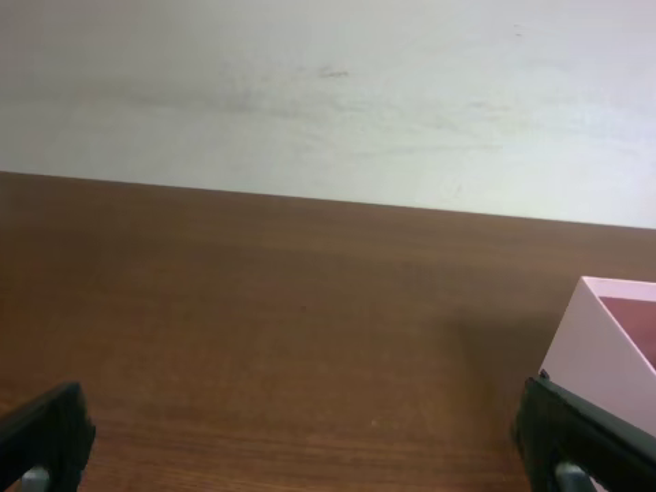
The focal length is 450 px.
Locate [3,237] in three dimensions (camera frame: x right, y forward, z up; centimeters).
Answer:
(-36.5, 47.8, 1.0)

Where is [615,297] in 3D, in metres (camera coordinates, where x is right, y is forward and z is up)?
(0.200, 0.317, -0.036)

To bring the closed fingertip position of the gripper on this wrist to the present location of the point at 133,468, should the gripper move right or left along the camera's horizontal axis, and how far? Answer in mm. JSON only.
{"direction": "left", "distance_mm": 111}

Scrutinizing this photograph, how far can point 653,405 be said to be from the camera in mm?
230

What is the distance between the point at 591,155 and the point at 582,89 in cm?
8.6

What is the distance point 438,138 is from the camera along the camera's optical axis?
1.916ft

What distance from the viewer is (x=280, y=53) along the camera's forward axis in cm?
54.7

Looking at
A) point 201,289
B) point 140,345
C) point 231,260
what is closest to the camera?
point 140,345

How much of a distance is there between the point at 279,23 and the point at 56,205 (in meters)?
0.365

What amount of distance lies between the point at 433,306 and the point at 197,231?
0.283 metres

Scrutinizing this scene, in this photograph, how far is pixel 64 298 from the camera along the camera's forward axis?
1.287 ft

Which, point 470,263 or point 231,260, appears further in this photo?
point 470,263

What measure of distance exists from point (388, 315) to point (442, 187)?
26.9 cm

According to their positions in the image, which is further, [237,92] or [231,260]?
[237,92]

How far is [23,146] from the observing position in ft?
2.070

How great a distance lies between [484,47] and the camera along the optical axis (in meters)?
0.529

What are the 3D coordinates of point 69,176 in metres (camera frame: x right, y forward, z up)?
(-0.389, 0.644, 0.104)

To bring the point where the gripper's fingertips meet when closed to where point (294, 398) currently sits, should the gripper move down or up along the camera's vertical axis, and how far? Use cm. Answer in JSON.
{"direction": "down", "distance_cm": 7.5}

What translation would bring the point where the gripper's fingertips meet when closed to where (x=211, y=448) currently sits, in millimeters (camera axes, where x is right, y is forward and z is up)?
(-68, 179, -94)

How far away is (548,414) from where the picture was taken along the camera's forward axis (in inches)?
3.36

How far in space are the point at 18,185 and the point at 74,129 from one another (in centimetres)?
11.2

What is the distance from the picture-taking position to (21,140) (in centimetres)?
62.5

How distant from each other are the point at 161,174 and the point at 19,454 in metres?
0.614

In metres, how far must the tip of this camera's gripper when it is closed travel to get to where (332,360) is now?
0.264

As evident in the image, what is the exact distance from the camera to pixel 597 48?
52.2 centimetres

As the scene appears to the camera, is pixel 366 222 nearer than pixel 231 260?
No

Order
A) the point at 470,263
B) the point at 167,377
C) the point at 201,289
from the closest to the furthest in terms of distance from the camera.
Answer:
the point at 167,377 < the point at 201,289 < the point at 470,263
